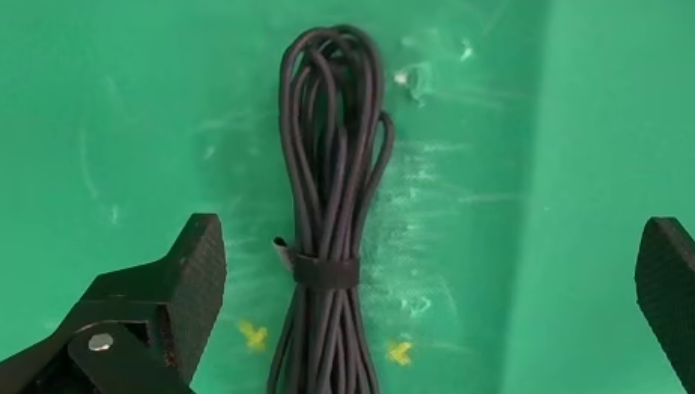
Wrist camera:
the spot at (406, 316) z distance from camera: 280 millimetres
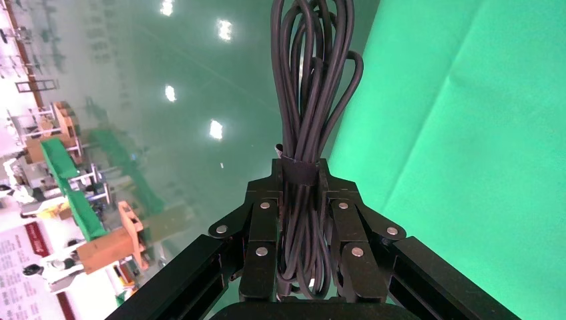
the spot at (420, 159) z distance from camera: 382 millimetres
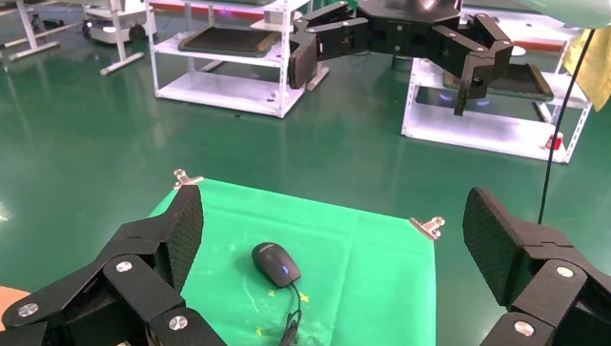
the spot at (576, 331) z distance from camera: 101 millimetres
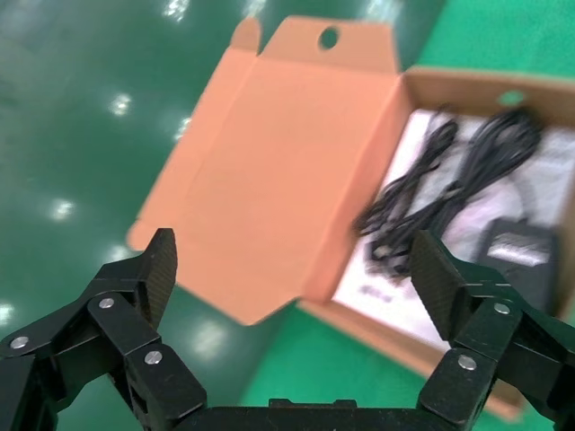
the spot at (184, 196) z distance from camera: 473 millimetres
